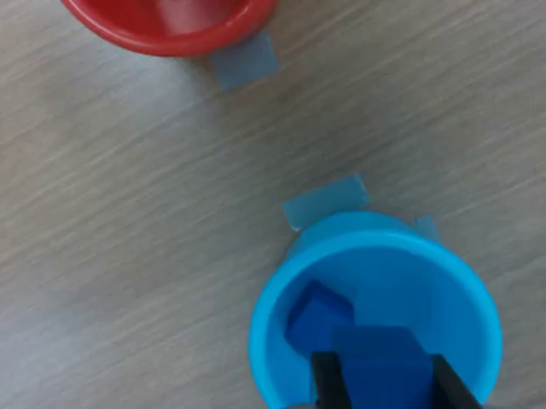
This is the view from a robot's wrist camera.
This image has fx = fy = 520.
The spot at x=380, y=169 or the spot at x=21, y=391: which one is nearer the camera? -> the spot at x=380, y=169
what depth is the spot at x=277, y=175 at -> around 10.8 inches
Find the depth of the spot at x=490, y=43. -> around 9.9 inches
